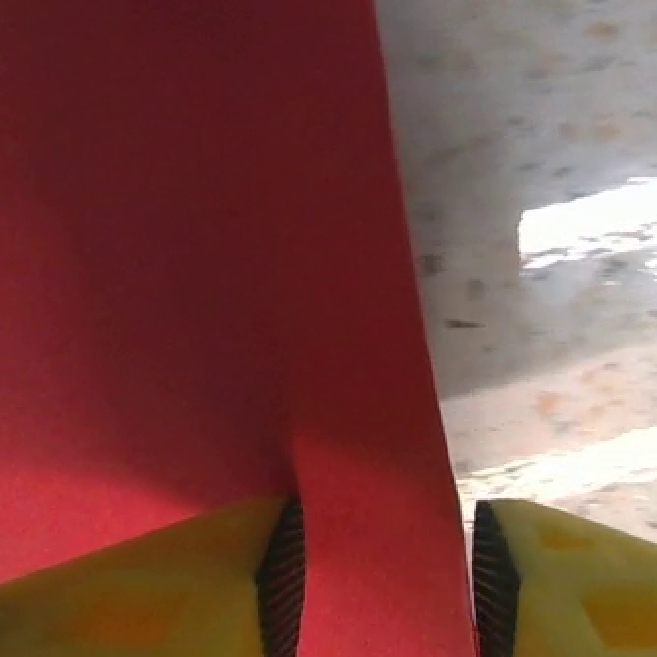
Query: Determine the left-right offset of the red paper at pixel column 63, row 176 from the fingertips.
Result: Left: 3.7 centimetres.
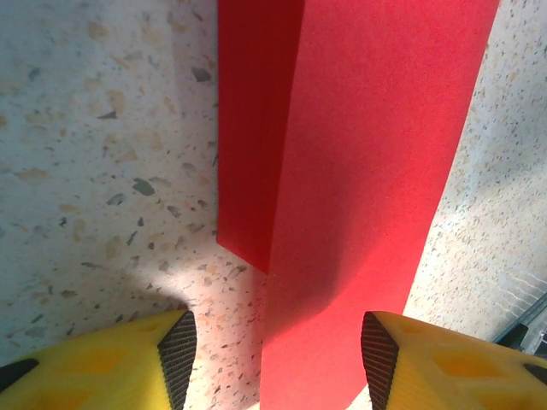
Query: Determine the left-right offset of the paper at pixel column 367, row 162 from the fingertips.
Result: Right: 2.3 centimetres.
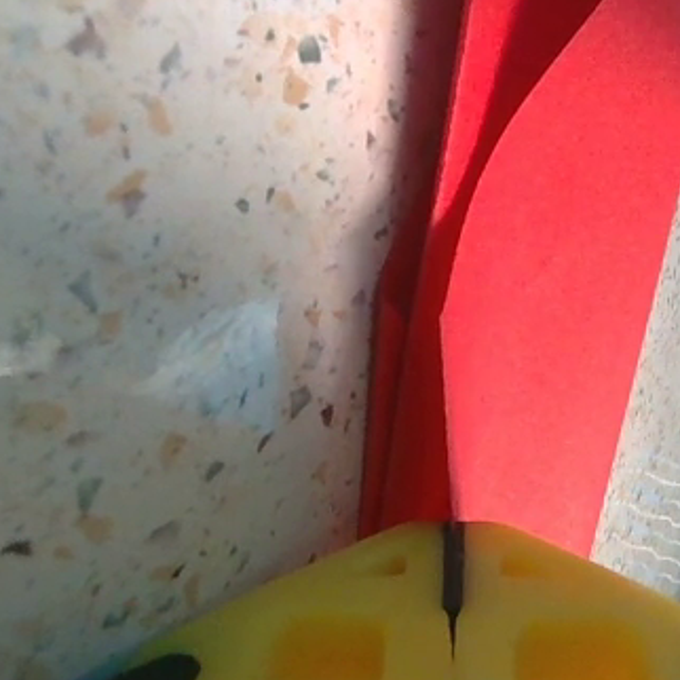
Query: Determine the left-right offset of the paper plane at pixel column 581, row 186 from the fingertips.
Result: Right: 1.8 centimetres.
